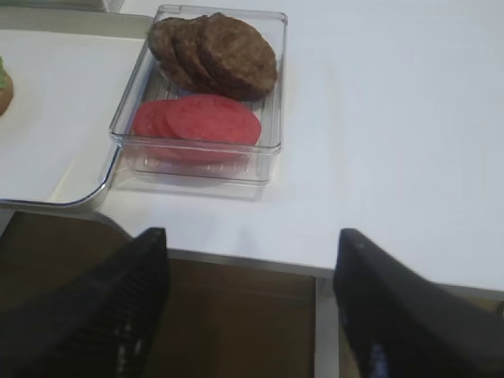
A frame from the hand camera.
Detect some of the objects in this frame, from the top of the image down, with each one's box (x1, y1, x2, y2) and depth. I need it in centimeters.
1. clear plastic container: [110, 6, 287, 185], 31.5 cm
2. white metal tray: [0, 7, 152, 209], 40.1 cm
3. brown burger patty: [198, 13, 277, 100], 35.8 cm
4. brown burger patty: [172, 16, 218, 92], 34.6 cm
5. brown burger patty: [148, 17, 197, 91], 34.3 cm
6. burger: [0, 57, 13, 116], 35.4 cm
7. red tomato slice: [159, 94, 261, 145], 33.1 cm
8. red tomato slice: [132, 100, 170, 136], 32.3 cm
9. red tomato slice: [153, 106, 179, 139], 31.5 cm

